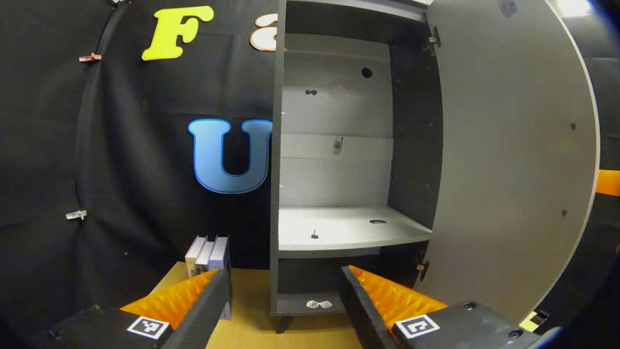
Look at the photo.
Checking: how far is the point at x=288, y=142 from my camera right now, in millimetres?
676 millimeters
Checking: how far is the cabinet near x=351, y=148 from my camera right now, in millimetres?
709 millimeters
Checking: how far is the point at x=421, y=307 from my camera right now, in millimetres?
93 millimeters
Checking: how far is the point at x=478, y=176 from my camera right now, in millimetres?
353 millimeters
